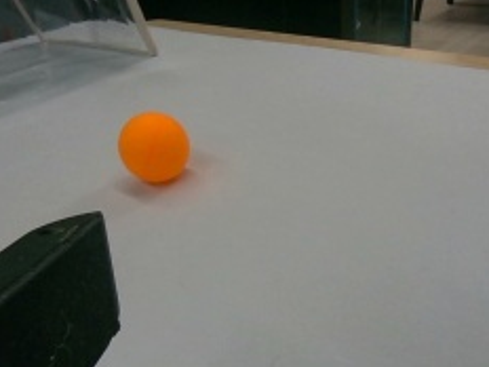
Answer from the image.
Operator: Any idea how wide the ball is? Roughly is fine. Tell me briefly.
Robot: 39 millimeters
